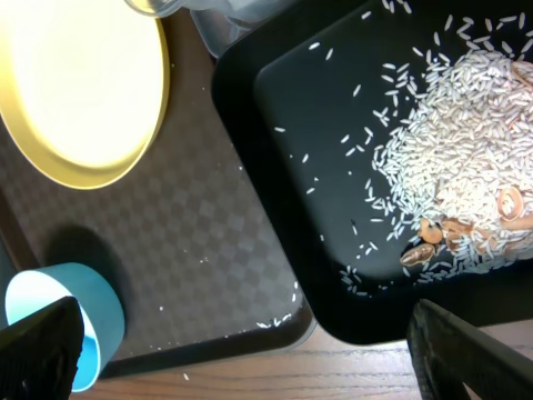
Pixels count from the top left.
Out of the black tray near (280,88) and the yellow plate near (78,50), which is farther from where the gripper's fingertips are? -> The yellow plate.
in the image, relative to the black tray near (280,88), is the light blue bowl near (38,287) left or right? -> Left.
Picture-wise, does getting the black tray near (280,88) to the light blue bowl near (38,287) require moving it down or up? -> Down.
